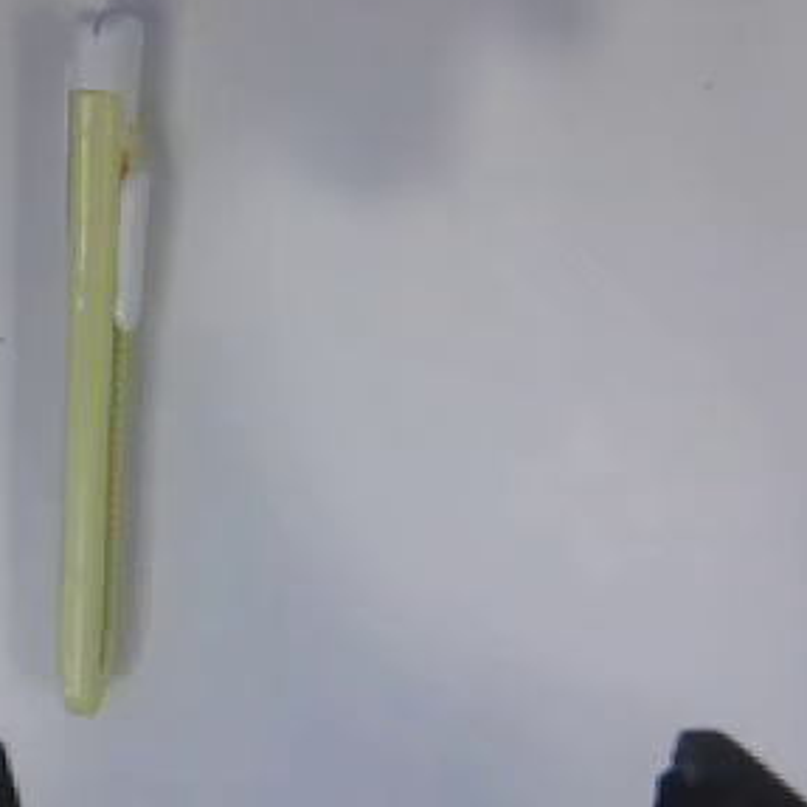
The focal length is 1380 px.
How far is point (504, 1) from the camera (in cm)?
23.1
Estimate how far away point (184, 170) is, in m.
0.24
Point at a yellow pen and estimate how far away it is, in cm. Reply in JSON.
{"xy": [105, 172], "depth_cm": 23.2}
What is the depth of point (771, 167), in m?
0.24
